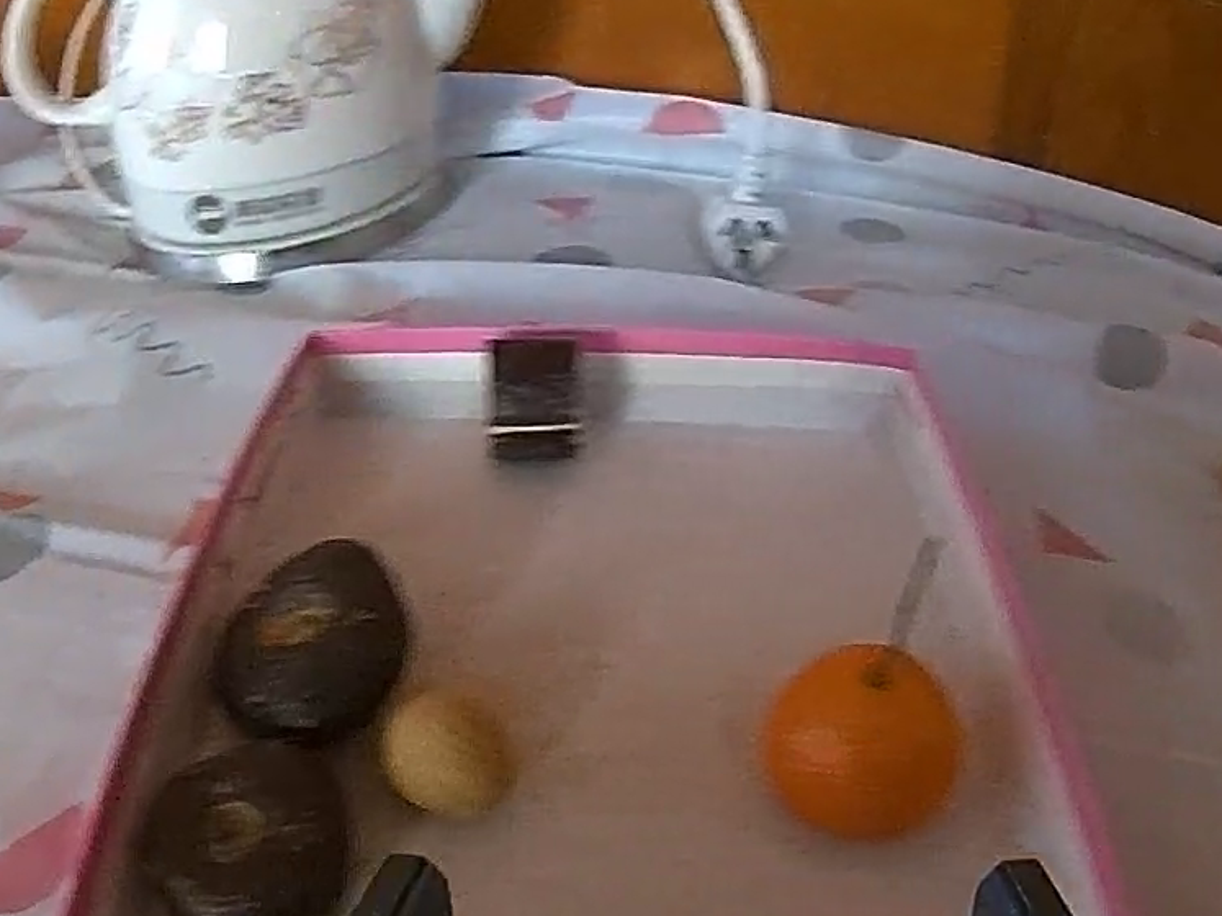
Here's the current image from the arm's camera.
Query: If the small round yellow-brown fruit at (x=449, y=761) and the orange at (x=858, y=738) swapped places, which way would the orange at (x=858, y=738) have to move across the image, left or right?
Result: left
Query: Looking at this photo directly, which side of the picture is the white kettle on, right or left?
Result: left
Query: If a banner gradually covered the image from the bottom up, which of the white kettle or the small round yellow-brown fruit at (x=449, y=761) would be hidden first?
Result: the small round yellow-brown fruit
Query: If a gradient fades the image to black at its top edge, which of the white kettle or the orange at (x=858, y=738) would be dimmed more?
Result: the white kettle
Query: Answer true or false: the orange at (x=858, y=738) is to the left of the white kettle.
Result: false
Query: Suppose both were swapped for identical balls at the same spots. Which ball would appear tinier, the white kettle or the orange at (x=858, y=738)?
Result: the white kettle
